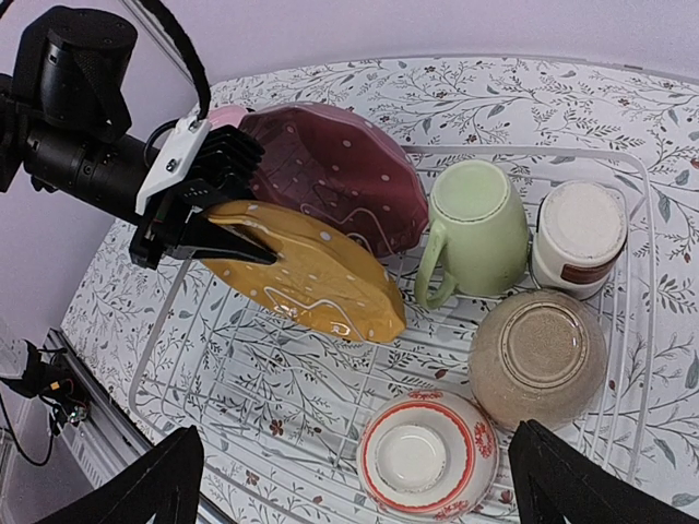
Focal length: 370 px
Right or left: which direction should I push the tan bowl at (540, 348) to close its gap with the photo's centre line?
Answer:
left
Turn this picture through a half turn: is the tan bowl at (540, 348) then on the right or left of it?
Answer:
left
